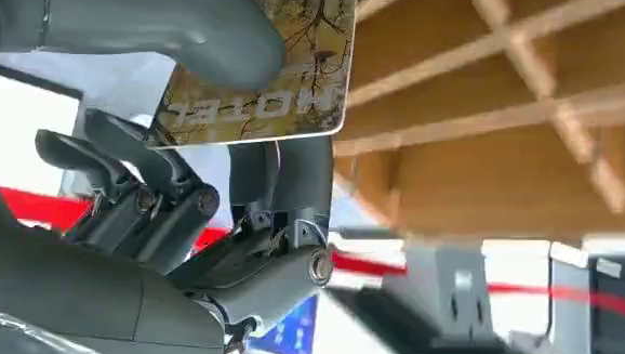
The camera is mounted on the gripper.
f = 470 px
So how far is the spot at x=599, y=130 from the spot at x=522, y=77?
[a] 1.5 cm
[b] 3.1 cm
b
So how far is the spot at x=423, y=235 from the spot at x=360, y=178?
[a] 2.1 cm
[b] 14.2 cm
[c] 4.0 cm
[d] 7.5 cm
c
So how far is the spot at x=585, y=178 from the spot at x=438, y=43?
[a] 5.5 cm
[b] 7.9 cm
b
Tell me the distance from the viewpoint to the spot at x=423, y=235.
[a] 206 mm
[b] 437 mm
a
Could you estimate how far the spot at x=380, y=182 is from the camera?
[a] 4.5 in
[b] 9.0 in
b
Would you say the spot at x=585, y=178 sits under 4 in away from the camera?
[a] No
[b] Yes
a
